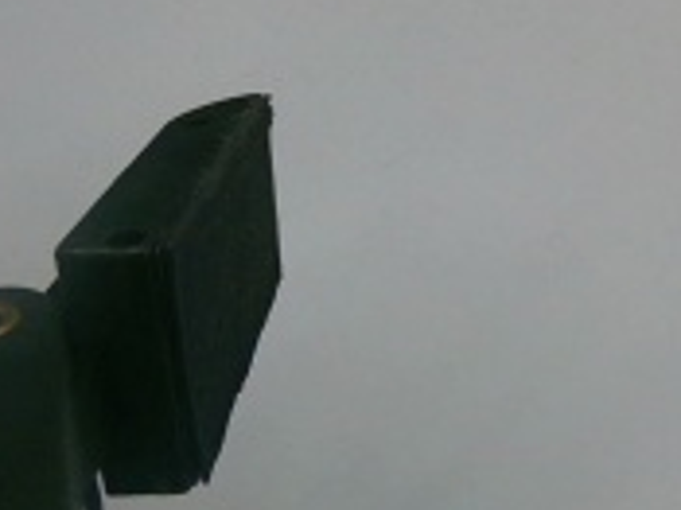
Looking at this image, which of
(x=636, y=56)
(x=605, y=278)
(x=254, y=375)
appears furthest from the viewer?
(x=636, y=56)

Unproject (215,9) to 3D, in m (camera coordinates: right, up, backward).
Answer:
(-0.046, 0.093, -0.321)

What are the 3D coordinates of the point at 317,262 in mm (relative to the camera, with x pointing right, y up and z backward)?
(-6, -2, -249)

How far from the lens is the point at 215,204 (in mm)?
86

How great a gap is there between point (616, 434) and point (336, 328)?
80mm

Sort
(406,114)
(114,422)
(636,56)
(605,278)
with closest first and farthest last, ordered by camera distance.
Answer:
(114,422) < (605,278) < (406,114) < (636,56)

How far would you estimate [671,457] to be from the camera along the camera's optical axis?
215 millimetres

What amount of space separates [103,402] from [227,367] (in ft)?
0.044

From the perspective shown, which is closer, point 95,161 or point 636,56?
point 95,161

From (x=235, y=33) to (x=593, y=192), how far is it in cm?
14.2

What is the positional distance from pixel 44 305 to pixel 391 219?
18.7 cm

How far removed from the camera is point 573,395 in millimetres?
226

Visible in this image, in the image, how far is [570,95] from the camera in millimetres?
303

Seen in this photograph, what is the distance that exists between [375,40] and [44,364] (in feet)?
0.859

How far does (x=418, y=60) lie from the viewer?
31.0 centimetres

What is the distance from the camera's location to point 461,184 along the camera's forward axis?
27.1cm

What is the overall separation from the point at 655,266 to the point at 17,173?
19.6cm

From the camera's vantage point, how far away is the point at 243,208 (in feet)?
0.307

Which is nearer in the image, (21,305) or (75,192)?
(21,305)

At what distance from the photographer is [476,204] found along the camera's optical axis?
0.267 m

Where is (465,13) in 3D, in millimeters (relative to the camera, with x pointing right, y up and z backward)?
(50, 97, -331)

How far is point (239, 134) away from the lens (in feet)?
0.314
